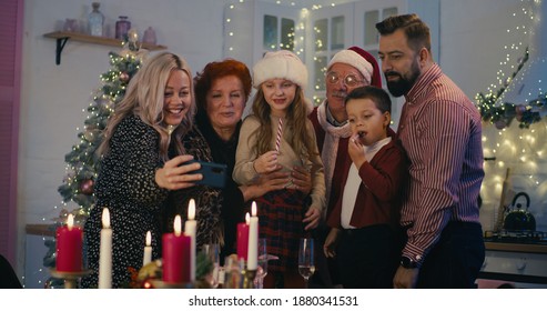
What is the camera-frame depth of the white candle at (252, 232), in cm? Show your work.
Edge pixels: (254, 201), (251, 270)
Real span across the line of sight ≈ 15.6 cm
Span in pixels = √((254 - 251)² + (270 - 201)²) = 69 px
Focal length ≈ 880 px
Distance = focal length · real span / span in pixels = 880 · 15.6 / 69 = 199.0 cm
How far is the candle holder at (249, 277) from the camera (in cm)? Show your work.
Edge pixels: (248, 269), (248, 288)
Real span across the line of sight ≈ 4.4 cm
Span in pixels = 288 - 269 = 19 px
Distance = focal length · real span / span in pixels = 880 · 4.4 / 19 = 203.8 cm
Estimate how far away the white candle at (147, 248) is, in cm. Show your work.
Edge pixels: (148, 231), (146, 265)
Real span across the line of sight ≈ 8.8 cm
Span in pixels = √((148 - 146)² + (265 - 231)²) = 34 px
Distance = focal length · real span / span in pixels = 880 · 8.8 / 34 = 227.8 cm
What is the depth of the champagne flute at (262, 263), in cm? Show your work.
Edge pixels: (264, 238), (259, 288)
Real span across the line of sight ≈ 14.9 cm
Span in pixels = √((264 - 259)² + (288 - 238)²) = 50 px
Distance = focal length · real span / span in pixels = 880 · 14.9 / 50 = 262.2 cm
